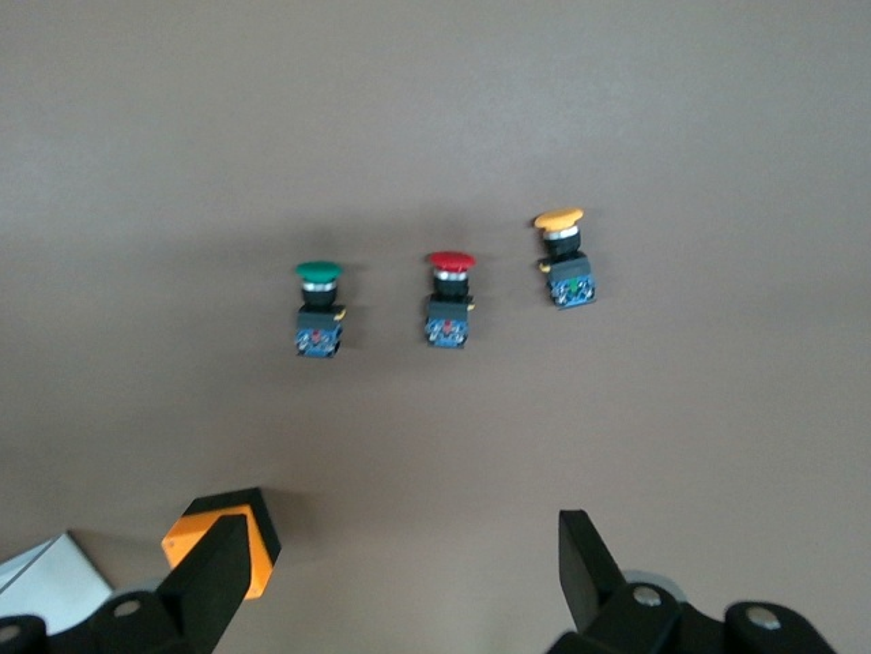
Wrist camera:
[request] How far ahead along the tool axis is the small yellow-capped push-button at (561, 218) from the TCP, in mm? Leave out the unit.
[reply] 271
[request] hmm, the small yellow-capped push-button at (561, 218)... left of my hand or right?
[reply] right
